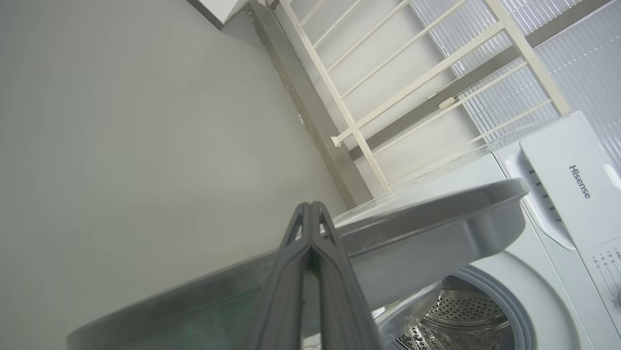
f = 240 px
Operator: What's the length of the vector from the spot at pixel (561,262) to the spot at pixel (570,331) (mm)? Return JSON.
Robot: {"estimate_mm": 124}
Operator: Along the viewing direction, how far away is the spot at pixel (570,331) (mm)? Return JSON.
Robot: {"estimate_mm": 370}
Operator: So is the spot at pixel (493,176) further from the camera than 800 mm, would you say? Return JSON.
Robot: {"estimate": false}
Operator: Can you measure the spot at pixel (493,176) to the spot at pixel (553,335) (mm)? Return JSON.
Robot: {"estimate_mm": 297}
Operator: Would the spot at pixel (561,193) be more than 200 mm from the camera in this shot? Return JSON.
Robot: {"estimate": true}
Operator: What distance separates the spot at pixel (571,281) from the camera (mm)? Return JSON.
Robot: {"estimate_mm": 367}
